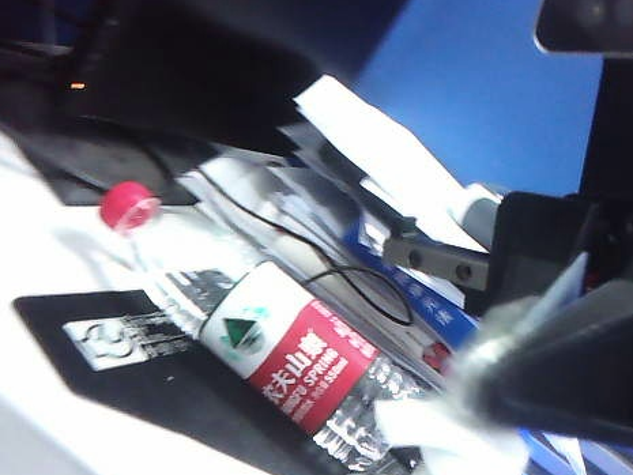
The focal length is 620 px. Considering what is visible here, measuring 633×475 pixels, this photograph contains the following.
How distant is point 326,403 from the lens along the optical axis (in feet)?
1.119

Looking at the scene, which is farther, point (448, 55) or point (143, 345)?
point (448, 55)

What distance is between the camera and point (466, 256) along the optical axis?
0.201 m

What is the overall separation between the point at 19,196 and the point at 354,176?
241 mm

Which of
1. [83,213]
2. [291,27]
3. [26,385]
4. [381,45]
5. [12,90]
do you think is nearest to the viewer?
[26,385]

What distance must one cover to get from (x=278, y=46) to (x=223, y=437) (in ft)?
1.161

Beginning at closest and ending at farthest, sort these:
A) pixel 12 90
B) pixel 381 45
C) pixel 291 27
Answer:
pixel 12 90 < pixel 291 27 < pixel 381 45

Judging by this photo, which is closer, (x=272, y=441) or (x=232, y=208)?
(x=272, y=441)

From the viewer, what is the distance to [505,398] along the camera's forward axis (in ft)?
0.364

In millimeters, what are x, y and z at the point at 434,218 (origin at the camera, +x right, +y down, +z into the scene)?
(99, -16, 512)

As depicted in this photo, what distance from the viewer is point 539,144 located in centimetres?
67.3

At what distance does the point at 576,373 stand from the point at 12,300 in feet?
0.940

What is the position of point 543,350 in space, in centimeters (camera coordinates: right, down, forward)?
(4.3, 2.2, 11.5)

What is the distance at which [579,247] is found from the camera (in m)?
0.157

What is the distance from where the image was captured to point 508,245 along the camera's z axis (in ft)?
0.568

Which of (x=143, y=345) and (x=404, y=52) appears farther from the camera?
(x=404, y=52)

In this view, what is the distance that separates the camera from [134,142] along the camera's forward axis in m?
0.542

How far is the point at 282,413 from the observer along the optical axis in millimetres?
371

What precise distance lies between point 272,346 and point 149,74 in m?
0.243

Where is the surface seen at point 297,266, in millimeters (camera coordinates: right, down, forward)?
(-16, 24, 516)

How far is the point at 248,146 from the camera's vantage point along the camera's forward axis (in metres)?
0.630

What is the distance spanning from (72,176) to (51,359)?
0.183 metres

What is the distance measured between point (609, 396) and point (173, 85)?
43.3cm
